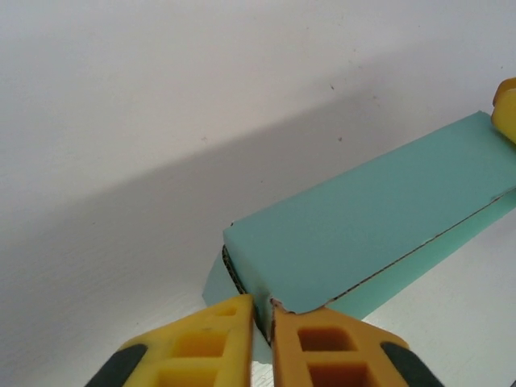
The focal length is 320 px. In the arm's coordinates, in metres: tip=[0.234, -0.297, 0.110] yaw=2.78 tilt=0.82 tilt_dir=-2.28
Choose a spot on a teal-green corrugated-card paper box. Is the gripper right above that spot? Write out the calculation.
Teal-green corrugated-card paper box: pixel (339, 246)
Going straight down, the gripper lands at: (261, 310)
Error right in the image: about 0.021 m
Error up in the image: about 0.019 m
Image right, in the arm's axes = (cos(yaw), sin(yaw)) = (cos(2.78), sin(2.78)) = (-0.935, 0.354)
Image up, in the arm's axes = (-sin(yaw), cos(yaw)) = (-0.354, -0.935)
Move = error right * image right + error up * image up = 0.021 * (-0.935, 0.354) + 0.019 * (-0.354, -0.935) = (-0.026, -0.010) m
Goal = tip + move = (0.234, -0.297) + (-0.026, -0.010) = (0.208, -0.307) m
Distance to move = sqrt((-0.026)^2 + (-0.010)^2) = 0.028 m
Lined up (within 0.02 m)? 0.028 >= 0.02, so no
